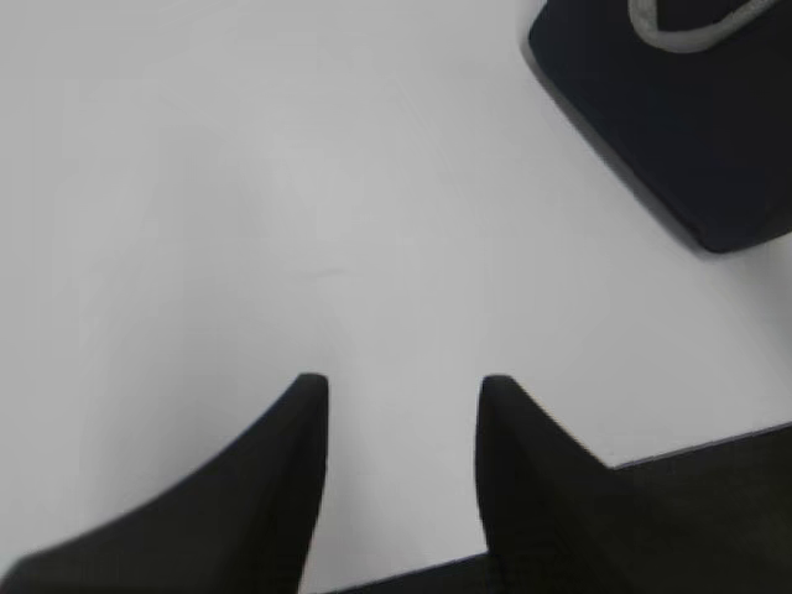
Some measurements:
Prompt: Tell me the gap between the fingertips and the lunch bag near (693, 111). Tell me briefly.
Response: approx 363mm

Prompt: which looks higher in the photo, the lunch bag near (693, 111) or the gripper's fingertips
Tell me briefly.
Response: The lunch bag near (693, 111) is higher in the photo.

